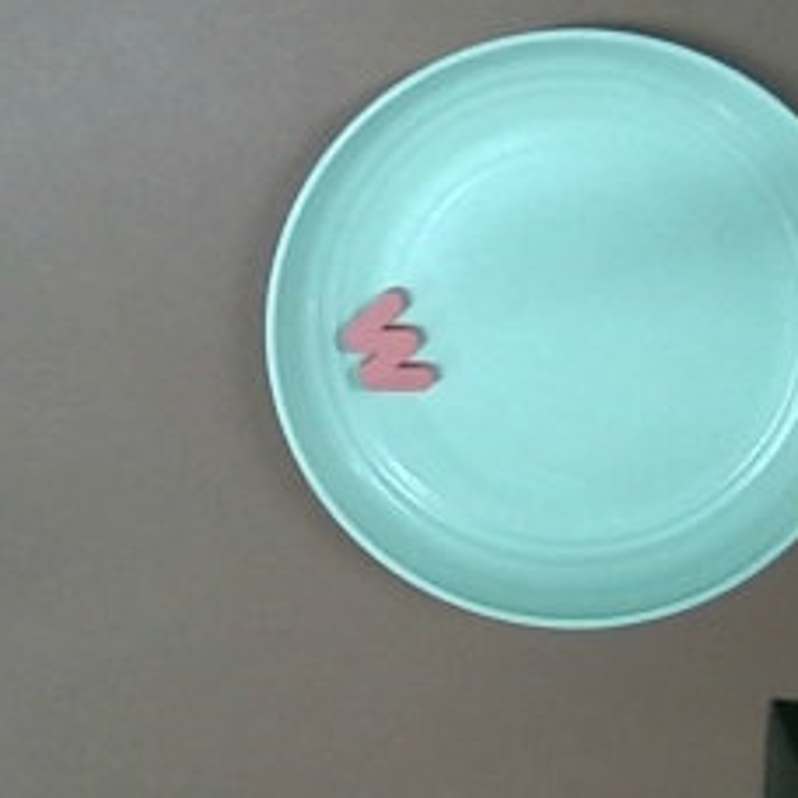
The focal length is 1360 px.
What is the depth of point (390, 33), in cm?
44.9
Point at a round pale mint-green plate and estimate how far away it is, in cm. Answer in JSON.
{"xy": [628, 253], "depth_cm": 45.4}
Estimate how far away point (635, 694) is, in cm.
49.1
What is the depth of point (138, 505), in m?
0.487
